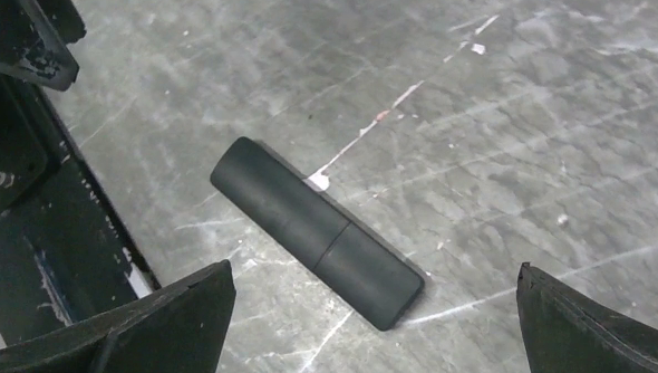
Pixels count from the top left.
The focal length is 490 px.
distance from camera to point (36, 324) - 363 mm
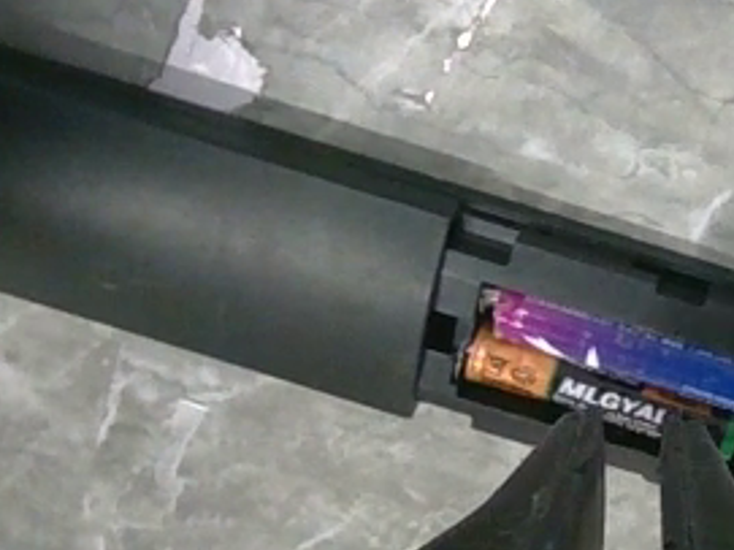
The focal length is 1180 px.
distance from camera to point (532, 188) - 170 mm
